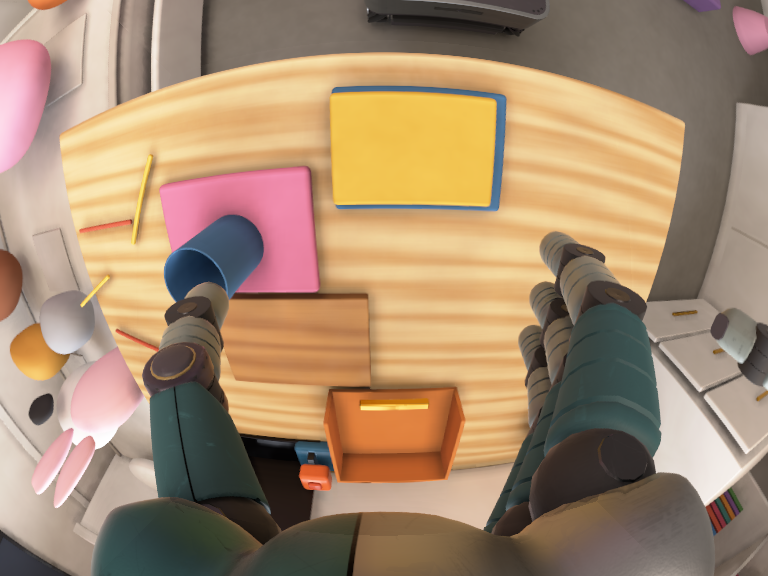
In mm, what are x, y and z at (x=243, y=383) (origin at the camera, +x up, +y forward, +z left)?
(-190, 565, 279)

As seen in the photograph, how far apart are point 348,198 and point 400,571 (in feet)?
1.23

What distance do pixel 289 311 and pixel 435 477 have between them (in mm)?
470

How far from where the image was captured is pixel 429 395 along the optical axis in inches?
22.06

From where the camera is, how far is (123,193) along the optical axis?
0.38 metres

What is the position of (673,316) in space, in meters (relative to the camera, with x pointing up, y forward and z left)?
(-0.146, 1.128, -1.483)

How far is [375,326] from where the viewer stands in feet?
1.65

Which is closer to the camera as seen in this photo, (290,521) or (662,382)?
(290,521)

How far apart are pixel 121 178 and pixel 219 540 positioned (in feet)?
1.85

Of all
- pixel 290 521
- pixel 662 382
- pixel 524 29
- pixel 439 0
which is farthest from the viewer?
pixel 662 382

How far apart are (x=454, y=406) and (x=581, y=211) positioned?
40.1 cm

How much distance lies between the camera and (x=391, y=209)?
415mm

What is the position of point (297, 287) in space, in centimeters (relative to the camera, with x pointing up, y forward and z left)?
(0.1, 44.3, 12.5)

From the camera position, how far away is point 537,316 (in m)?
0.19

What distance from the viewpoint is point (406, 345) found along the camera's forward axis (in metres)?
0.52

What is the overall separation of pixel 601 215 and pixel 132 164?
0.75 meters

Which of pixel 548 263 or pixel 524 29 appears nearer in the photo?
pixel 548 263

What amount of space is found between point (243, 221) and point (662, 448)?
161.7cm

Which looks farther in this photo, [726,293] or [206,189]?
[726,293]

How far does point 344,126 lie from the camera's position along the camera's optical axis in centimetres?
33.1

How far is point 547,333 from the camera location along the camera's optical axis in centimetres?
16.1

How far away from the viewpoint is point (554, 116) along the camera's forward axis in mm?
348

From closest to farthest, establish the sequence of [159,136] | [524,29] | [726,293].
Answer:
[159,136] → [524,29] → [726,293]
